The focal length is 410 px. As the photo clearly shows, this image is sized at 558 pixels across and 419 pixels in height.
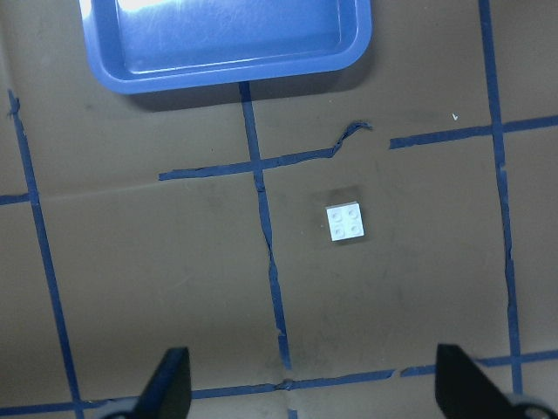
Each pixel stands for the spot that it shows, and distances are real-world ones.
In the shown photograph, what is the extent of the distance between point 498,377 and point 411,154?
0.832ft

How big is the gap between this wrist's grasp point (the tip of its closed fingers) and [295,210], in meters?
0.263

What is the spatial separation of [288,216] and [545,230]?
0.852ft

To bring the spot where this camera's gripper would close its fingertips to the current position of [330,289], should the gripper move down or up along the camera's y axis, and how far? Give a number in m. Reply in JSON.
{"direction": "down", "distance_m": 0.026}

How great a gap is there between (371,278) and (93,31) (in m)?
0.361

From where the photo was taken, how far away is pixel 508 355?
1.389 ft

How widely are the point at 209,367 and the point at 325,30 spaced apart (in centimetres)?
36.9

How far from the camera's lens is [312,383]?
43.6 cm

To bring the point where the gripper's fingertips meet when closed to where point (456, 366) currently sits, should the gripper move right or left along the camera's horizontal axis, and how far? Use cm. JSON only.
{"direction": "right", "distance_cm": 4.4}

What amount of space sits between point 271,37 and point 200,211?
7.42 inches

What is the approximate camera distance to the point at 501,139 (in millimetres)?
399

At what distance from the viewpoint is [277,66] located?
0.370 metres

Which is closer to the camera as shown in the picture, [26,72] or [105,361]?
[26,72]

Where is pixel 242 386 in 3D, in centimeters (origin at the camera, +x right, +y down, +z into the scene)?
(-4.1, 19.2, 44.1)

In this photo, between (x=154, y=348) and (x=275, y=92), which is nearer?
(x=275, y=92)

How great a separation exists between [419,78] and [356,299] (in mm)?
231

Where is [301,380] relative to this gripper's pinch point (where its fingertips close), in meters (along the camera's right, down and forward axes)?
(0.010, 0.126, 0.277)

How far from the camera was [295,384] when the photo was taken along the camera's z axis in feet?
1.436

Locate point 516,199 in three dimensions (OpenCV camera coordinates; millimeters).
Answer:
(236, -10, 405)

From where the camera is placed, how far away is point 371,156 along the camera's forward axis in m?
0.407

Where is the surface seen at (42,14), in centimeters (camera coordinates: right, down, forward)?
(-24.1, -19.7, 40.7)

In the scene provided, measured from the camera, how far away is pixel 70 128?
0.419 metres

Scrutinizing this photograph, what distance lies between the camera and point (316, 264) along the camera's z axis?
42.3 centimetres

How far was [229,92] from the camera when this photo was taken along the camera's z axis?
0.407 metres
